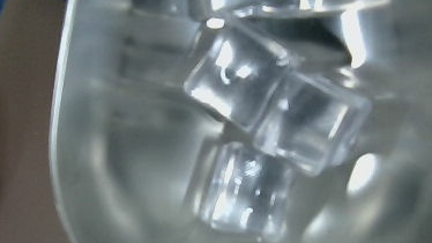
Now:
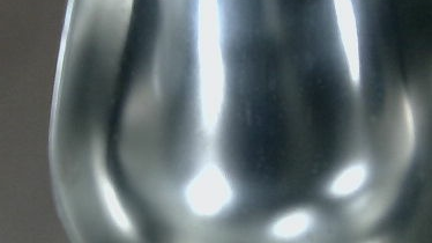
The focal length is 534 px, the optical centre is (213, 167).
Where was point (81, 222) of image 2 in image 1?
moved
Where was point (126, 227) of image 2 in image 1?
moved
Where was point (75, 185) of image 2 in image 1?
moved
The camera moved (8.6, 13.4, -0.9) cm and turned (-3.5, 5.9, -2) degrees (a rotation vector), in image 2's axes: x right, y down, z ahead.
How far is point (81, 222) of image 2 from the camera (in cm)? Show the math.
Same point in image 1: it moved, so can't triangulate
Depth: about 14.6 cm
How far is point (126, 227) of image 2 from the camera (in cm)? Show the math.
Same point in image 1: it moved, so can't triangulate
Depth: about 14.6 cm
